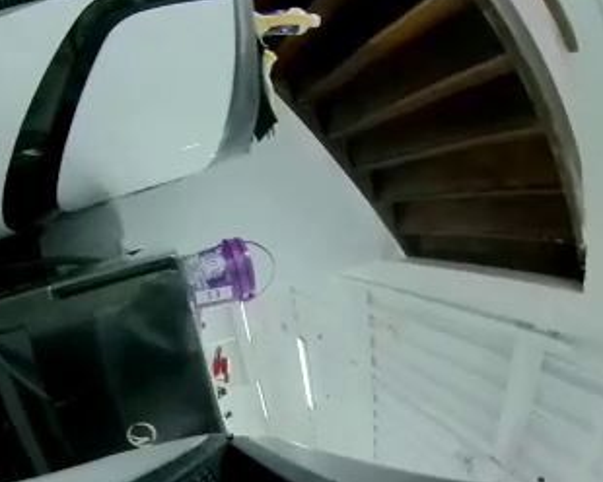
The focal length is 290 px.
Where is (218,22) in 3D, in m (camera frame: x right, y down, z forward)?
(-0.103, -0.331, 0.388)

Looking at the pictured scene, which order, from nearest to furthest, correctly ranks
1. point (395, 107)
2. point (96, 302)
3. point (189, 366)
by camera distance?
1. point (96, 302)
2. point (189, 366)
3. point (395, 107)

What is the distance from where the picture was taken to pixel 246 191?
5.751 ft

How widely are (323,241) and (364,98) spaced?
917 mm

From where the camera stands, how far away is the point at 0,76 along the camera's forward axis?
24.2 centimetres

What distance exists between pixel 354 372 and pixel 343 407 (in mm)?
782

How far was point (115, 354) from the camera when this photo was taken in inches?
9.18

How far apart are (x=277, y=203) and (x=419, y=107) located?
93.5cm

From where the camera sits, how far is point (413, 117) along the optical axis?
1467mm

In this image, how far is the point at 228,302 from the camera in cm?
66.6

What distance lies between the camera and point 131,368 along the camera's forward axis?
23.9 centimetres

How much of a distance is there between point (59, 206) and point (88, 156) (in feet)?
0.408

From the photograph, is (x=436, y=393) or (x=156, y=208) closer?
(x=156, y=208)

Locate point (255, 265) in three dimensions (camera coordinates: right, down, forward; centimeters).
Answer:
(-28.4, 15.0, 184.1)

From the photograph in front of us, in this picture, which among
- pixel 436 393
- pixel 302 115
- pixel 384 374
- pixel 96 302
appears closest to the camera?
pixel 96 302

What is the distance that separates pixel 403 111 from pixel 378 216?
0.828 m

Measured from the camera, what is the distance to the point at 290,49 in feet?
4.867

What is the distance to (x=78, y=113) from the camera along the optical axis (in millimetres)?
328

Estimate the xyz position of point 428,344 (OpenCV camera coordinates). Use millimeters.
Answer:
(1078, 814, 2337)

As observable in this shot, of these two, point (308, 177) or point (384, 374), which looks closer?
point (308, 177)

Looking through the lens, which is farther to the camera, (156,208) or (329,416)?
(329,416)

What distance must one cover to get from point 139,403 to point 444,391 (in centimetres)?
261.1

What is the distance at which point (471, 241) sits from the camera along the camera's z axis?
1.805 metres
